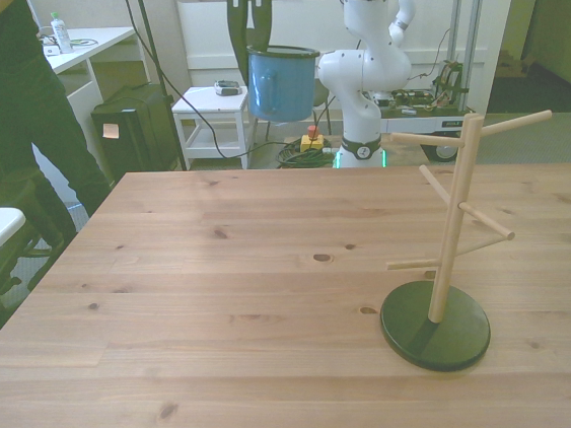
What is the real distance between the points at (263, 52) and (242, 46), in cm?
2.6
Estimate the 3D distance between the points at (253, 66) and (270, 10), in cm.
6.7
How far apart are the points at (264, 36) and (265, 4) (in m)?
0.03
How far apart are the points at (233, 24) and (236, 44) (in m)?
0.02
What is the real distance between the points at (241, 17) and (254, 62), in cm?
5.2
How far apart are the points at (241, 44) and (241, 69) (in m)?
0.03
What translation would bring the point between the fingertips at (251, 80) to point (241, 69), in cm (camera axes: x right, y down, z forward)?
-0.9, -1.0, -1.2
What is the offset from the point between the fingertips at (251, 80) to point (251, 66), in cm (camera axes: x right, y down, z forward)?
0.2, -1.3, -1.5
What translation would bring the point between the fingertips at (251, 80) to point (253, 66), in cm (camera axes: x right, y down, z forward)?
0.4, -1.2, -1.6
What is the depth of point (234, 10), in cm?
46.8
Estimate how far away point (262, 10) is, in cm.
46.3
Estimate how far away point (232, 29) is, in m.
0.47
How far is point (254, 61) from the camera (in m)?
0.48
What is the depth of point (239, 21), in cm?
47.0
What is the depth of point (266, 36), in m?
0.48
